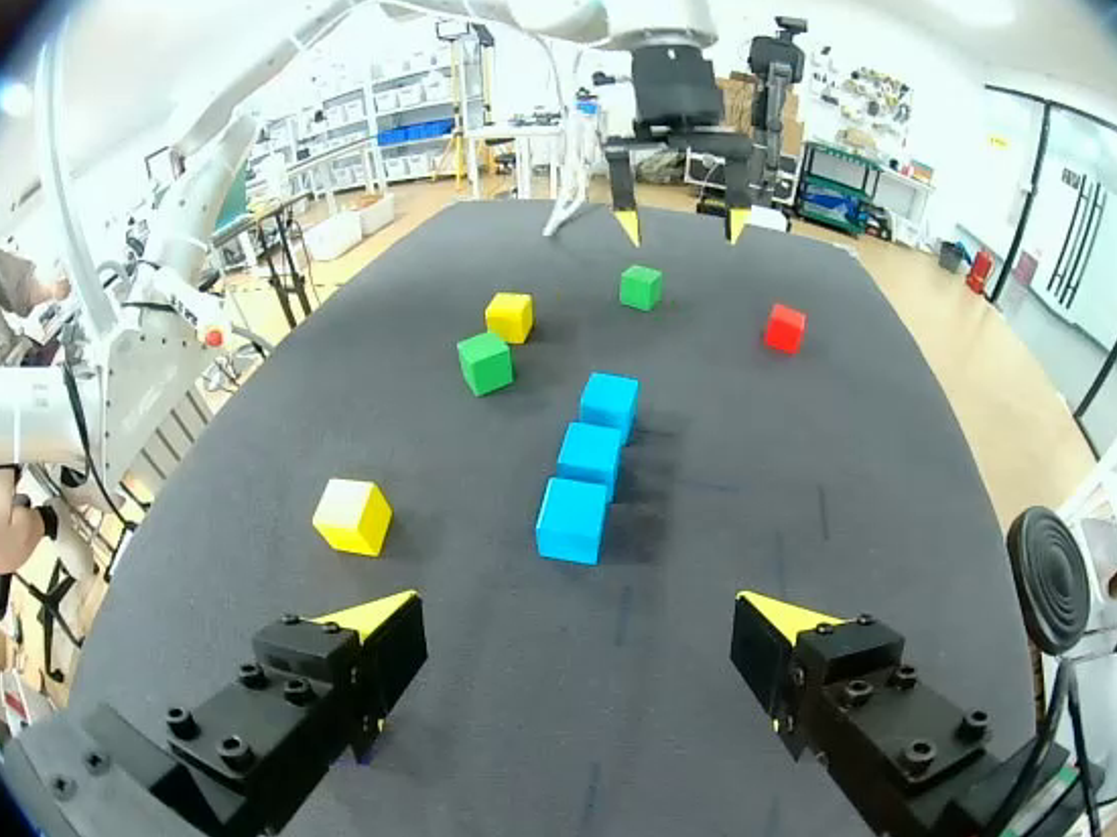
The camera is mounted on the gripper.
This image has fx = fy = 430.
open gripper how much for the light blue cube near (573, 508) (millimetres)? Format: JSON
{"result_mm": 29}
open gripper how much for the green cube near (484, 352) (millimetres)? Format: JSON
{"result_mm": 35}
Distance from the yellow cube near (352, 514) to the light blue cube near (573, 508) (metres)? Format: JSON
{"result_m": 0.113}
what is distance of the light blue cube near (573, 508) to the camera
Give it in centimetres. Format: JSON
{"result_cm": 20.1}
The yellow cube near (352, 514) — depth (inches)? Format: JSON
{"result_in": 7.5}
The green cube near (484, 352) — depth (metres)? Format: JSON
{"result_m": 0.282}
